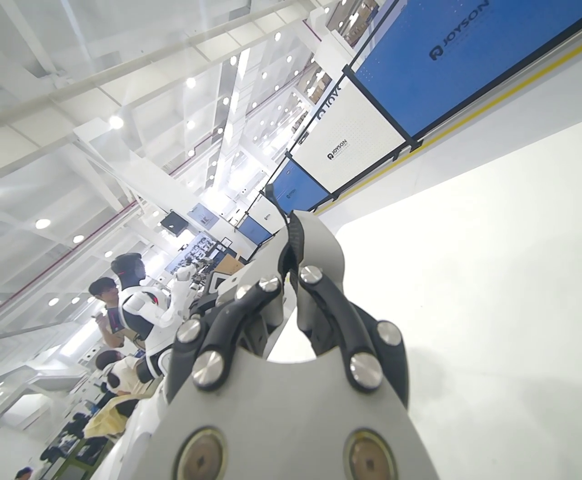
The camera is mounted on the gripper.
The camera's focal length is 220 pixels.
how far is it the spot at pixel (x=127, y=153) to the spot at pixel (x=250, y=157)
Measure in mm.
3550 mm

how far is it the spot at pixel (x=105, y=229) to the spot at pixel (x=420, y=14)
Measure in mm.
8149 mm

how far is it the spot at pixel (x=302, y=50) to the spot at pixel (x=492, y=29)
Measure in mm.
8400 mm

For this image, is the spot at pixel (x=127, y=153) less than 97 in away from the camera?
No

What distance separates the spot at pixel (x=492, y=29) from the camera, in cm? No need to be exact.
146 cm

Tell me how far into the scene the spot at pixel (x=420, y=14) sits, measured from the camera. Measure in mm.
1560 mm

